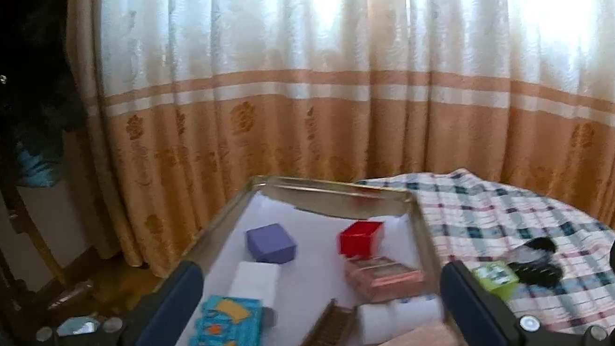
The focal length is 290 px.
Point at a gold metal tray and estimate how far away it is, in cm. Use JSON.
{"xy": [329, 189], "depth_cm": 34.6}
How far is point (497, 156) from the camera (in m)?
0.548
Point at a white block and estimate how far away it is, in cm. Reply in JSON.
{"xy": [254, 279], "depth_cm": 21.3}
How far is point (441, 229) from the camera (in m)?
0.335
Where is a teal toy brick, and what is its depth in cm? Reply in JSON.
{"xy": [226, 344], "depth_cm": 14.3}
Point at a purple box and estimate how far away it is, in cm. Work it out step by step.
Position in the image: (270, 243)
Edges: (247, 251), (293, 240)
Span in the image = sqrt((293 - 247)^2 + (251 - 240)^2) = 47 px
True span: about 4.5 cm
Depth = focal length * true span / span in the image = 290 * 4.5 / 47 = 27.8 cm
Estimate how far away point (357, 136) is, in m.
0.638
